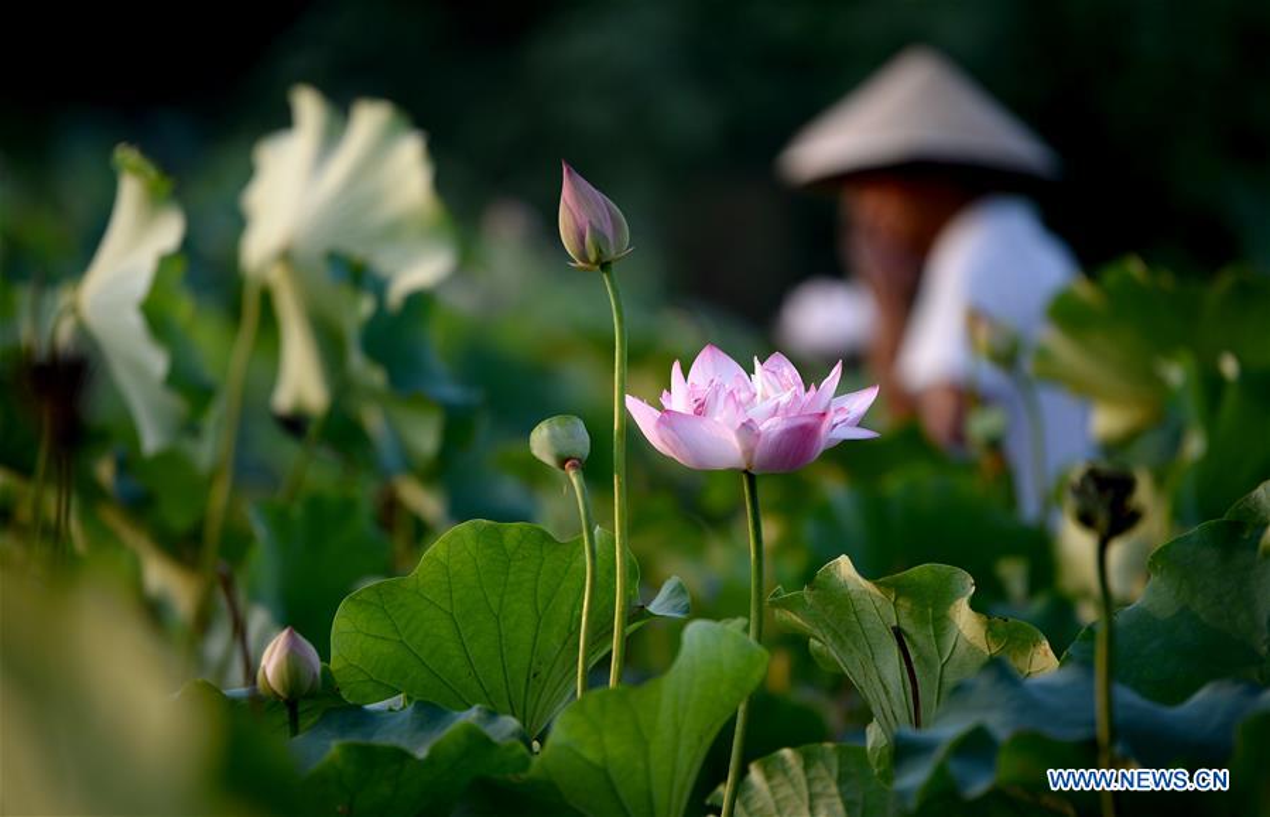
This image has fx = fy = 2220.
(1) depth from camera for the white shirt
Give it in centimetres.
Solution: Maybe 330 centimetres.
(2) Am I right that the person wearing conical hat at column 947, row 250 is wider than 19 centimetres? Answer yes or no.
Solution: yes
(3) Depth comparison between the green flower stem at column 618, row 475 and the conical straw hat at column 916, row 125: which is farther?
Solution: the conical straw hat
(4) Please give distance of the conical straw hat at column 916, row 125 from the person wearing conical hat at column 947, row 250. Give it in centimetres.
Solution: They're about 38 centimetres apart.
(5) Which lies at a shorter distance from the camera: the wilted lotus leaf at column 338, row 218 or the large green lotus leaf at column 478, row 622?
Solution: I'd say the large green lotus leaf.
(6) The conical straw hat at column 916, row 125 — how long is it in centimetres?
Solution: I make the conical straw hat at column 916, row 125 about 49 centimetres.
